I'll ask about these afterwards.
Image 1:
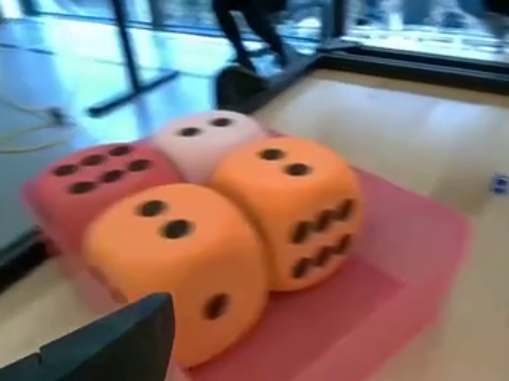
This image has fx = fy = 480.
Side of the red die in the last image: left.
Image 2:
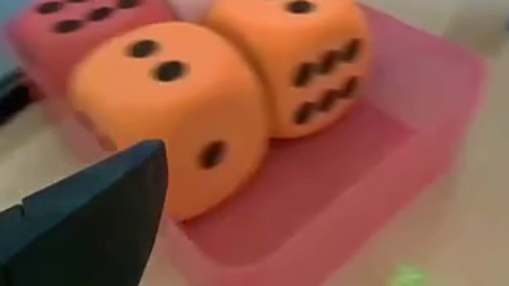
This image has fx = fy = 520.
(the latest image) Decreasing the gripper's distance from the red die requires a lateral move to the left.
